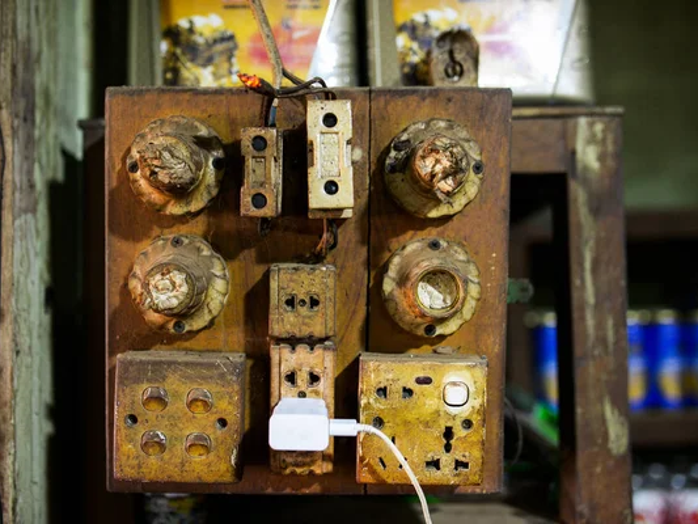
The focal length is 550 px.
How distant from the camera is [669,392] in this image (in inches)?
53.7

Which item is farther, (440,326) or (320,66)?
(320,66)

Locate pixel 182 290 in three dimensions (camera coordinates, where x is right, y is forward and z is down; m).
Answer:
(-0.20, 0.65, 0.03)

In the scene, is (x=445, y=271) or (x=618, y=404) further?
(x=618, y=404)

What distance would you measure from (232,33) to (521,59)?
481 millimetres

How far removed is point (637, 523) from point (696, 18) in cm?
131

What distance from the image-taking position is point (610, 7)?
4.98 feet

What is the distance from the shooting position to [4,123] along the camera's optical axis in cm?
75

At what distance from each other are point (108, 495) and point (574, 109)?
94 centimetres

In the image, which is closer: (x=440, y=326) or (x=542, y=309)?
(x=440, y=326)

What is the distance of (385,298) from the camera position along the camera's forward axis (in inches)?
28.2

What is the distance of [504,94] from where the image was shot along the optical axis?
28.3 inches

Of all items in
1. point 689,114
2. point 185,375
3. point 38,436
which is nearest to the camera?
point 185,375

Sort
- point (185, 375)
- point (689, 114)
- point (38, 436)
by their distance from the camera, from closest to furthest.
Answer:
point (185, 375) < point (38, 436) < point (689, 114)

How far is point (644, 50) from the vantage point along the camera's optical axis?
1.52 m

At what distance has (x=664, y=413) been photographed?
1342 mm

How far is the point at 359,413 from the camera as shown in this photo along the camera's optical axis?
2.13 ft

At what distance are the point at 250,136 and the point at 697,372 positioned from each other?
1.27 m

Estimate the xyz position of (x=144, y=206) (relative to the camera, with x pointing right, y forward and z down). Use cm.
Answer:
(-26, 71, -7)

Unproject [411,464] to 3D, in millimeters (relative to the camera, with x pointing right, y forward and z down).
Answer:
(73, 643, 235)

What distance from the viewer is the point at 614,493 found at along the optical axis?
0.85m

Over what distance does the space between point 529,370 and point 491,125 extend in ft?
3.42

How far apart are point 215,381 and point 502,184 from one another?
44 cm
